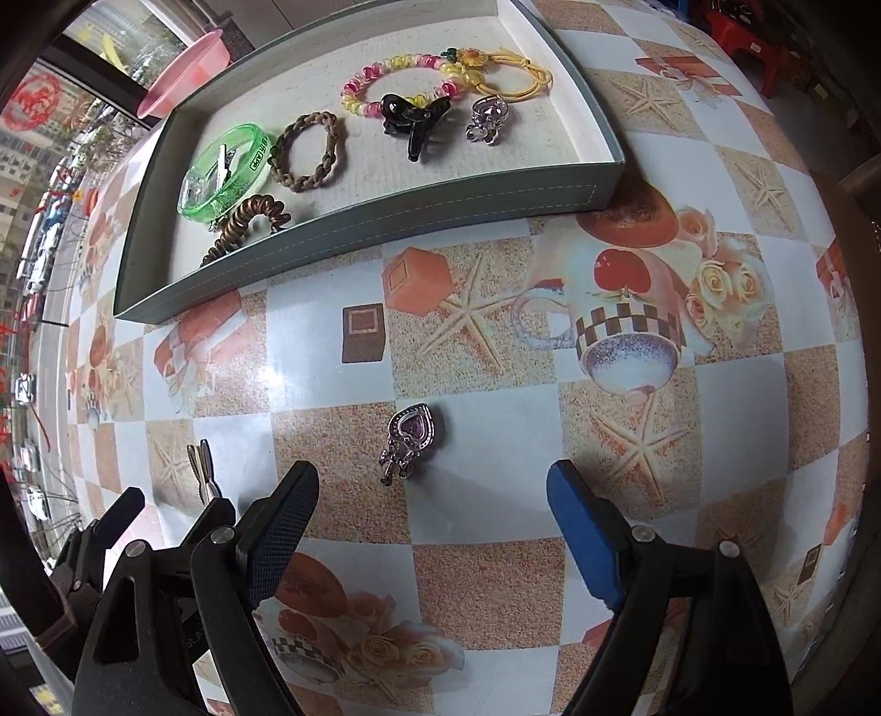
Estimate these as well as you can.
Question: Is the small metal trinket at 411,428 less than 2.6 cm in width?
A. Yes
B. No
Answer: A.

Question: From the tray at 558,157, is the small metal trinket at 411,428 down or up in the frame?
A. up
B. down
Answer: B.

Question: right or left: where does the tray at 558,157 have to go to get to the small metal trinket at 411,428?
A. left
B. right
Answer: A.

